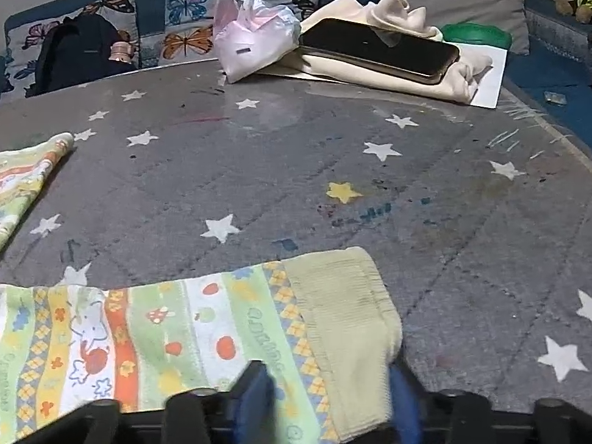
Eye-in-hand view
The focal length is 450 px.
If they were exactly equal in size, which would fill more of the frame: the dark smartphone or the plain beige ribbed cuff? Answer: the plain beige ribbed cuff
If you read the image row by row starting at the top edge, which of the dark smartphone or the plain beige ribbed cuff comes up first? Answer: the dark smartphone
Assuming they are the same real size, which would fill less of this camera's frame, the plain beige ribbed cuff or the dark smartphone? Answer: the dark smartphone
